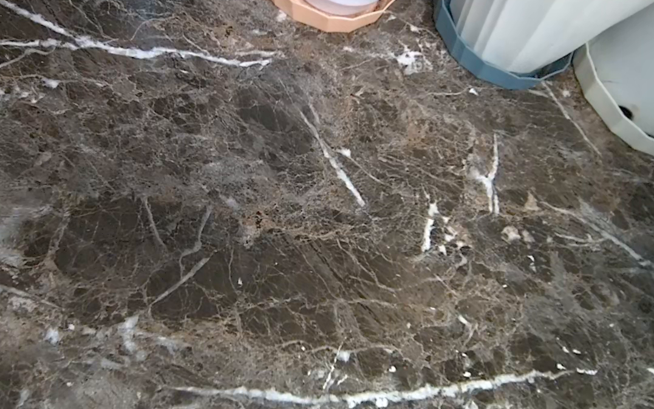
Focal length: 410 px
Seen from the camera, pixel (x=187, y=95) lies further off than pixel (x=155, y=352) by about 6.0 centimeters.
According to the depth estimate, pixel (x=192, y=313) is 24.7 centimeters from the camera.
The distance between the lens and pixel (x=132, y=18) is 29.7 centimeters.
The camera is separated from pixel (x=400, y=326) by 29.3 centimeters.
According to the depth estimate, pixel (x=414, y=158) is 34.3 centimeters from the camera.
